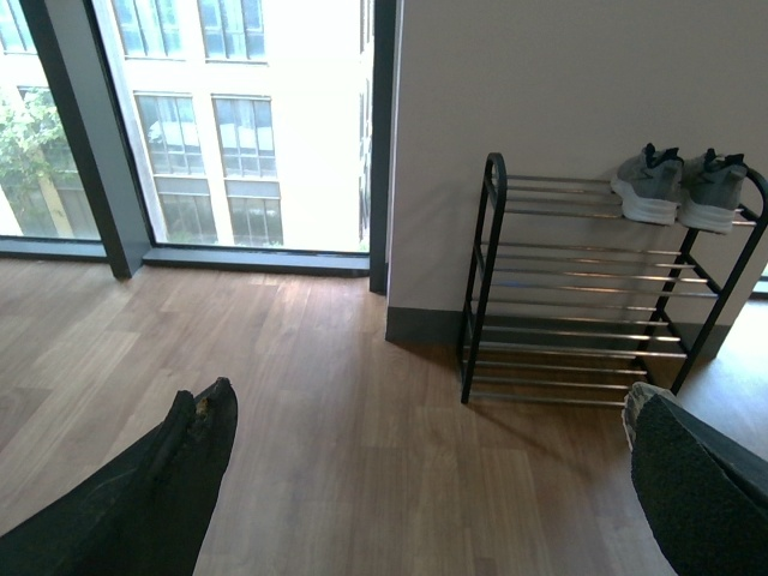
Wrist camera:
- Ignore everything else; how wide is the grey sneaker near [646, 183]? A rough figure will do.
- 111 millimetres, roughly.
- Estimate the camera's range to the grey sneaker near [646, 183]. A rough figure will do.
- 807 millimetres or so.
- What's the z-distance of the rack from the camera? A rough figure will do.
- The depth is 1094 millimetres.
